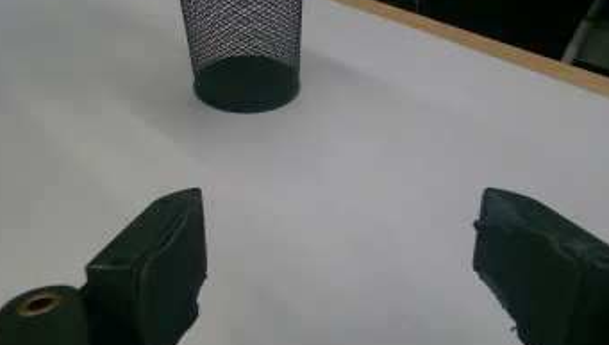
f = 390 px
Input: ok so the surface at (404, 199) and the surface at (424, 122), which one is further away from the camera in this shot
Output: the surface at (424, 122)
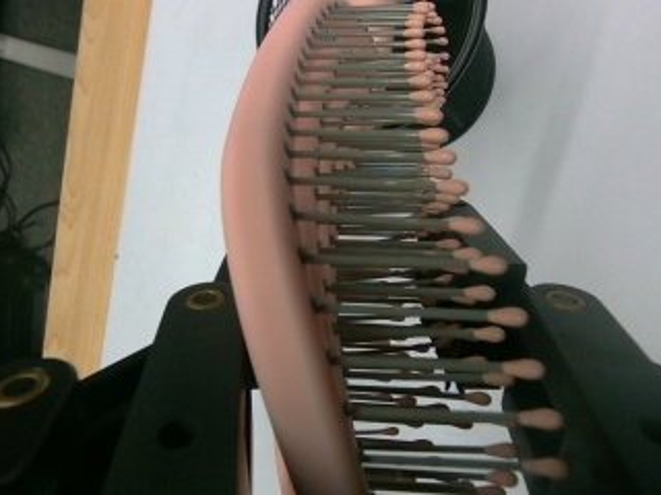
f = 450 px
Input: ok so the surface at (203, 450) and the surface at (639, 137), which one is further away from the camera in this shot
Output: the surface at (639, 137)
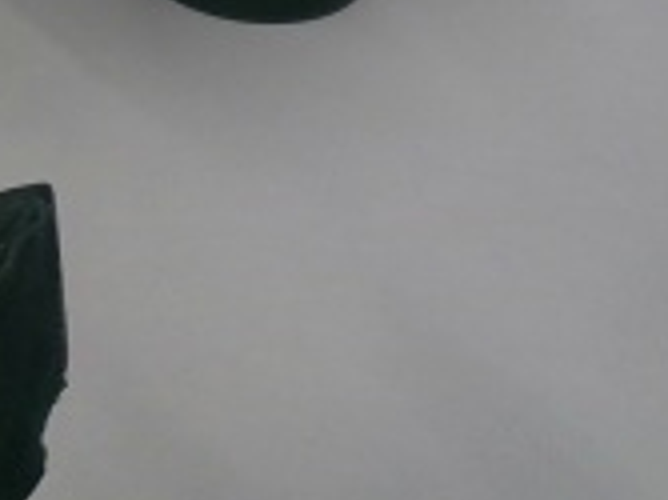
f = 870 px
Input: ok so the surface at (622, 42) and the surface at (86, 130), which one is further away from the camera in this shot
Output: the surface at (622, 42)
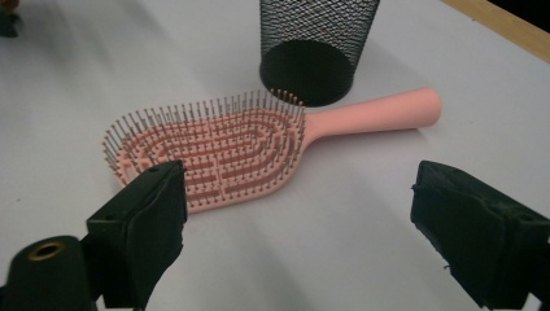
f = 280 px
Input: ok so the cup seen at (311, 44) and the surface at (511, 128), which one is further away from the camera in this shot
Output: the surface at (511, 128)
